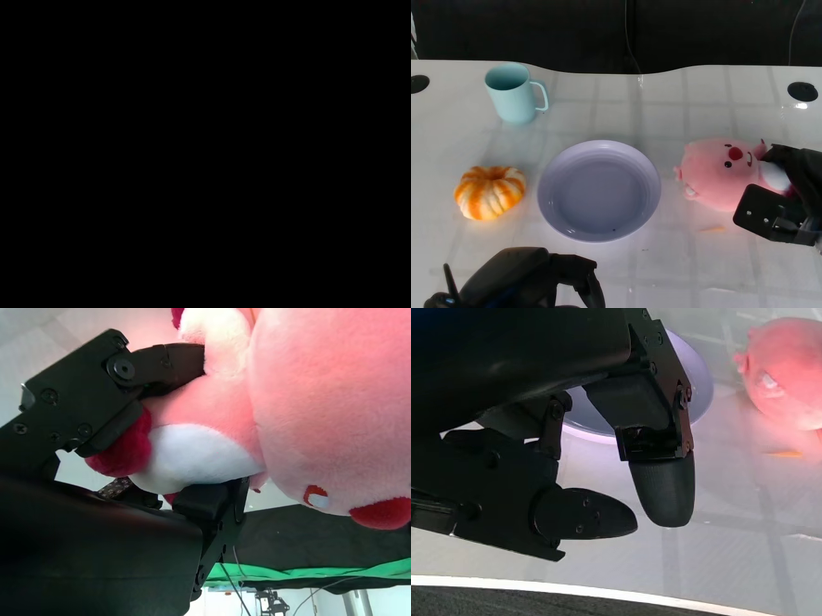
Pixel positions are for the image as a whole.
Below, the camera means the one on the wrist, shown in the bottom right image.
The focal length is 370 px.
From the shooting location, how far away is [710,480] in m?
0.319

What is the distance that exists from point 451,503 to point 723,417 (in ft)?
1.080

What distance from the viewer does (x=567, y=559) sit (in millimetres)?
247

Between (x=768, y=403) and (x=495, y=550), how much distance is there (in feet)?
0.908

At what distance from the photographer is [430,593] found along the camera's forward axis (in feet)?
2.904

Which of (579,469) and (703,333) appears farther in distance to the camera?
(703,333)

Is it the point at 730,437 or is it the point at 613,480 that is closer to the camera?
the point at 613,480

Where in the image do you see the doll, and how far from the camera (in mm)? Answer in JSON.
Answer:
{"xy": [809, 375], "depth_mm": 319}

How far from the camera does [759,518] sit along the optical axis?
0.994 ft

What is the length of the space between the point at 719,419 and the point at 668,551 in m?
0.170

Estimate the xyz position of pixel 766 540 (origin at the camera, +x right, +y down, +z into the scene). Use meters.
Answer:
(0.121, 0.063, 0.290)

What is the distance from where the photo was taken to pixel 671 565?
10.23 inches

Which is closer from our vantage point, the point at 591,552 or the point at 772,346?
the point at 591,552

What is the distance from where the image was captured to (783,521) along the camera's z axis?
30.6 centimetres

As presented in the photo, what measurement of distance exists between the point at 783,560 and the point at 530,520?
0.239 m

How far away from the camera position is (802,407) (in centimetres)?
33.1

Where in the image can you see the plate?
(697,385)

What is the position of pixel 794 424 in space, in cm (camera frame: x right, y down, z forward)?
(17.7, -3.7, 35.4)

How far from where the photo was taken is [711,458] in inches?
13.22
